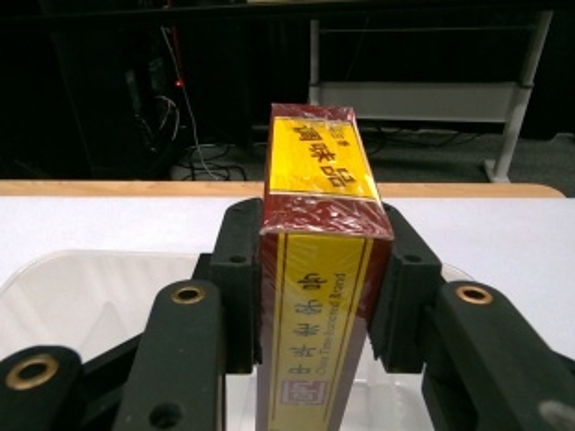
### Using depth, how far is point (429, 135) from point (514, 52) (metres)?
approx. 0.57 m

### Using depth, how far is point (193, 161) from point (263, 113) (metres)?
approx. 0.41 m

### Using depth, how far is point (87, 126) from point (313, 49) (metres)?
approx. 0.88 m

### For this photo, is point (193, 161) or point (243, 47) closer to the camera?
point (243, 47)

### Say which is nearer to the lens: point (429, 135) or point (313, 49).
point (313, 49)

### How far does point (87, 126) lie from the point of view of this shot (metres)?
approx. 1.42 m

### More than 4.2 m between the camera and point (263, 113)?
no

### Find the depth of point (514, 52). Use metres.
approx. 1.65 m

